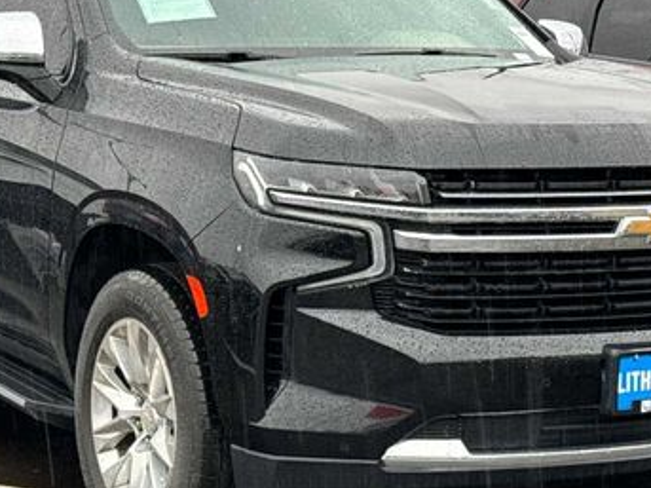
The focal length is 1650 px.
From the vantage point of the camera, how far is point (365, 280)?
416 cm

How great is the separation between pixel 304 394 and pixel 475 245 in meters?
0.57

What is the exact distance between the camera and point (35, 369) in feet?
18.1

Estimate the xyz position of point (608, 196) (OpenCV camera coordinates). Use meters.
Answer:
(0.73, -0.12, 4.29)

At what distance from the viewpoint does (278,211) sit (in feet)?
13.8

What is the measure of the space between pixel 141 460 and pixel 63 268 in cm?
68

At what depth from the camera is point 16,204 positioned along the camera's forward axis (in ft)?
17.4

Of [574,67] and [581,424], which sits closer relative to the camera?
[581,424]

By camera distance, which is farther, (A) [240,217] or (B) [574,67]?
(B) [574,67]

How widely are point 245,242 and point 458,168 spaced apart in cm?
58

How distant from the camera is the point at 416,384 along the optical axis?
4.14 metres

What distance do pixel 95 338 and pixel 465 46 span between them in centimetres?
175

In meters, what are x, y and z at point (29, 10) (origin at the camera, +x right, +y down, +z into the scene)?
(-1.02, -0.80, 5.65)

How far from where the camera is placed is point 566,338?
14.0 ft

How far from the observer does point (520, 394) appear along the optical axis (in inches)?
165

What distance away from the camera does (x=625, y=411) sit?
4.30 metres

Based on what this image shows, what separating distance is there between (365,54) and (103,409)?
147 cm

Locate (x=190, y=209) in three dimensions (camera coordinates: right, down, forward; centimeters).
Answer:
(-36, -9, 441)

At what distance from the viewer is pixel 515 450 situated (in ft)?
13.9

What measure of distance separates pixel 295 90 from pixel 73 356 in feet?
3.90

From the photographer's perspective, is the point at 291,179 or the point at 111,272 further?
the point at 111,272
